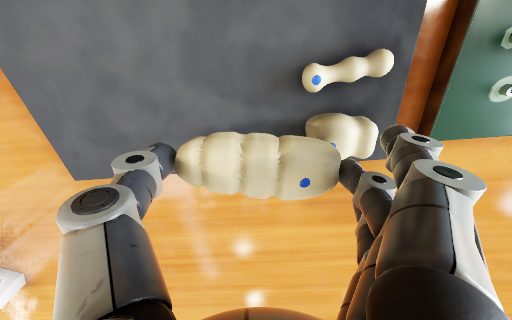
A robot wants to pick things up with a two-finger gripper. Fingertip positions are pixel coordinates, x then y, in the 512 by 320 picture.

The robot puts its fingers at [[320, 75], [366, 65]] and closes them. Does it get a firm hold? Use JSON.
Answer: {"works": false, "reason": "too_narrow"}

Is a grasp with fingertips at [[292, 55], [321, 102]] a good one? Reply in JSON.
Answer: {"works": true}

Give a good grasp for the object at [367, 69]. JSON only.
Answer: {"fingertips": [[342, 45], [343, 93]]}

